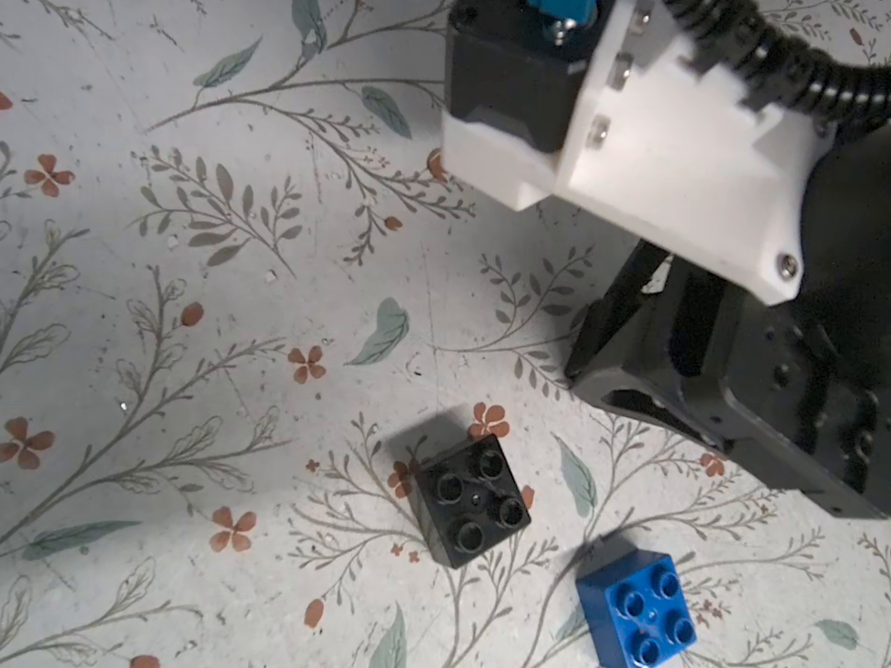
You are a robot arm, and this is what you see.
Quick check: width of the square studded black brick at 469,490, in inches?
about 1.2in
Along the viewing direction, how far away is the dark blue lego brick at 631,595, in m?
about 0.219m
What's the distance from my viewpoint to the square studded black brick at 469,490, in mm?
about 204mm
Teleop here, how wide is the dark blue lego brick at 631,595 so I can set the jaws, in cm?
about 3.6cm
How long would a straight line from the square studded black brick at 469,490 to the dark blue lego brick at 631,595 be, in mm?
about 69mm
